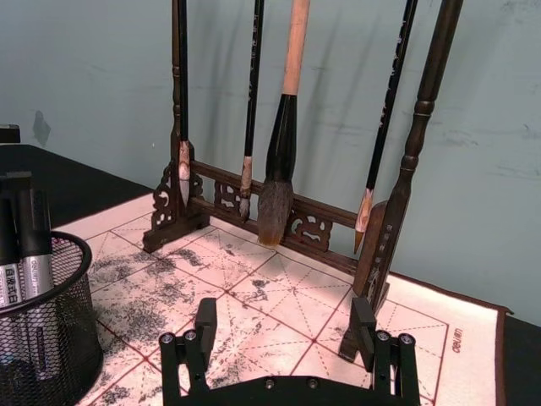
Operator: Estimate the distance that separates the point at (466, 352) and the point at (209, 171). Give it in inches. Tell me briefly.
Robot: Going straight from the point at (466, 352) to the point at (209, 171) covers 12.0in.
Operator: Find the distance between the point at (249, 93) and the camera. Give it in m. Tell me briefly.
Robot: Measured from the camera, the point at (249, 93) is 0.300m away.
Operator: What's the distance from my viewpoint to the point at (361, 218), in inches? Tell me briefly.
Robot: Seen from the camera, the point at (361, 218) lies at a depth of 10.8in.
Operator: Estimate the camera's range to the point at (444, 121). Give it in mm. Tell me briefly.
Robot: From the viewpoint of this photo, the point at (444, 121) is 335mm away.
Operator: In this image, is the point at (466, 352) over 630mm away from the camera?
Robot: no
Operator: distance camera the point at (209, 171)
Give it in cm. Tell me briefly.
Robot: The point at (209, 171) lies at roughly 37.2cm from the camera.
